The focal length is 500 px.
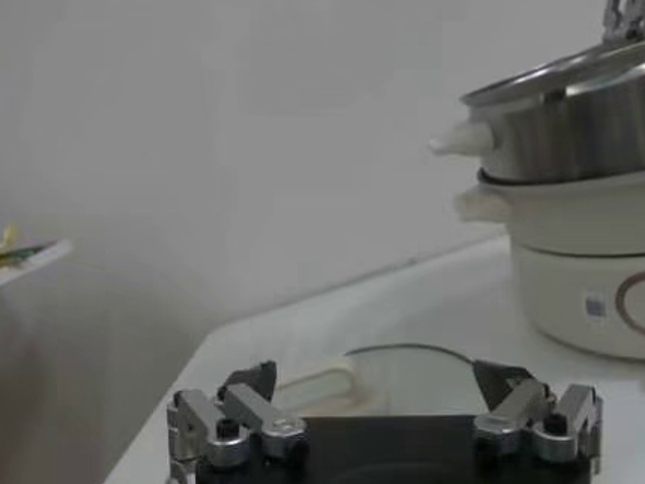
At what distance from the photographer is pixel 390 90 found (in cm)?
69.7

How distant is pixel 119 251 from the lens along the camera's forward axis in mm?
807

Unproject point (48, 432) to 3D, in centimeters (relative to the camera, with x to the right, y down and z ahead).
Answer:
(-50.0, 34.9, 91.9)

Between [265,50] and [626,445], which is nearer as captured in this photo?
[626,445]

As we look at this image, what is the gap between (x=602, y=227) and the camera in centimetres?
32.1

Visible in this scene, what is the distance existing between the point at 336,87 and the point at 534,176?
41.6cm

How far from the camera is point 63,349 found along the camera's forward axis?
868 mm

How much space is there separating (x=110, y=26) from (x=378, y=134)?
40.6cm

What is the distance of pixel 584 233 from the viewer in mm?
333

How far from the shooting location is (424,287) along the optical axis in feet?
2.10

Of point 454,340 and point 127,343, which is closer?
point 454,340

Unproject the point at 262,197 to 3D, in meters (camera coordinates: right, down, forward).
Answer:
(-0.090, -0.067, 0.758)

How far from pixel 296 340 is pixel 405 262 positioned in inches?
8.98

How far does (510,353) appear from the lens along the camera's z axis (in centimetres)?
42.2

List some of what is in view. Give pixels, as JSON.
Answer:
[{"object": "glass lid", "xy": [361, 367]}]

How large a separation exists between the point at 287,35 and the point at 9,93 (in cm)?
42.5

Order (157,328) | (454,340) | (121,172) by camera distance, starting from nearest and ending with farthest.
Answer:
(454,340) < (121,172) < (157,328)

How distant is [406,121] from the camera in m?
0.70
